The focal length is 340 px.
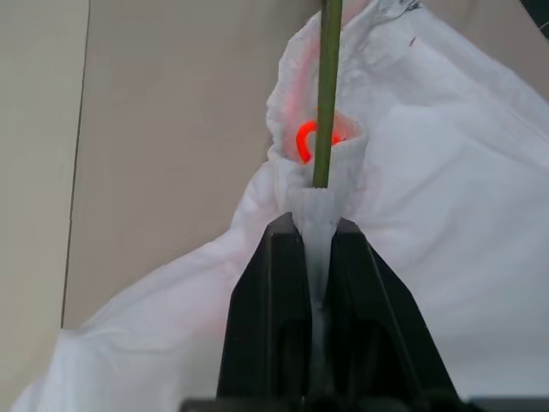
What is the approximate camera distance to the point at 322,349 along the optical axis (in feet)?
0.232

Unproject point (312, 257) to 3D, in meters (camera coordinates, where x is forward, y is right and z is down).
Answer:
(0.073, 0.009, 0.011)

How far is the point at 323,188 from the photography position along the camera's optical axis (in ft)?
0.252

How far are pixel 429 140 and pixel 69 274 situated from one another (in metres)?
0.250

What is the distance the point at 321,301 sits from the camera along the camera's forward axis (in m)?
0.073

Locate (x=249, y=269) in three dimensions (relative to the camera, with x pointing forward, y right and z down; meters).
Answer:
(0.068, -0.005, 0.012)

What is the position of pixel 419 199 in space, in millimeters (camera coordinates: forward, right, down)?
(207, 91, -6)

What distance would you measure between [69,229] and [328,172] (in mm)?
220

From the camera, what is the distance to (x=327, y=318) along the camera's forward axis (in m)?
0.072

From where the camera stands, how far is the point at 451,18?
262 millimetres

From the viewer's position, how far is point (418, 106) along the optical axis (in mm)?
215

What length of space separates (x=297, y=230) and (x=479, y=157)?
0.620 ft

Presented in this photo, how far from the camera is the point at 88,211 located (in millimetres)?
238

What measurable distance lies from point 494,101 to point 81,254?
289 mm

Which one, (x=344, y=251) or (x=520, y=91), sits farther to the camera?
(x=520, y=91)

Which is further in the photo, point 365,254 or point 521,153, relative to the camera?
point 521,153

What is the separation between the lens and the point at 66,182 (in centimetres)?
25.1

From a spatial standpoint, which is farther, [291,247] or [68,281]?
[68,281]

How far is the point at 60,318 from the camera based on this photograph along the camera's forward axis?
0.207 meters

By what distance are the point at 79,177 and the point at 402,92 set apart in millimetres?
239
